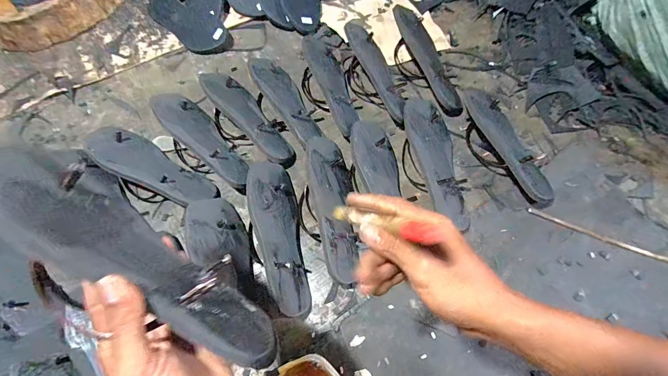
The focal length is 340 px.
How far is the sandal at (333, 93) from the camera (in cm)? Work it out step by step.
Edges: (303, 37), (350, 134)
Actual size ≈ 21.5 cm
Size in the image = √((350 − 303)² + (134 − 37)²) = 108 px
Distance = focal length × actual size / size in the image = 340 × 21.5 / 108 = 67.7 cm
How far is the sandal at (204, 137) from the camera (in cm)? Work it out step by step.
Edges: (150, 97), (246, 182)
Actual size ≈ 23.6 cm
Size in the image = √((246 − 150)² + (182 − 97)²) = 128 px
Distance = focal length × actual size / size in the image = 340 × 23.6 / 128 = 62.7 cm
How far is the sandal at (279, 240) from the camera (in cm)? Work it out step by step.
Edges: (265, 160), (289, 317)
Actual size ≈ 25.8 cm
Size in the image = √((289 − 265)² + (317 − 160)²) = 159 px
Distance = focal length × actual size / size in the image = 340 × 25.8 / 159 = 55.2 cm
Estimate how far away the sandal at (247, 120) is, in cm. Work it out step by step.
Edges: (203, 73), (294, 163)
Actual size ≈ 24.3 cm
Size in the image = √((294 − 203)² + (163 − 73)²) = 128 px
Distance = focal length × actual size / size in the image = 340 × 24.3 / 128 = 64.5 cm
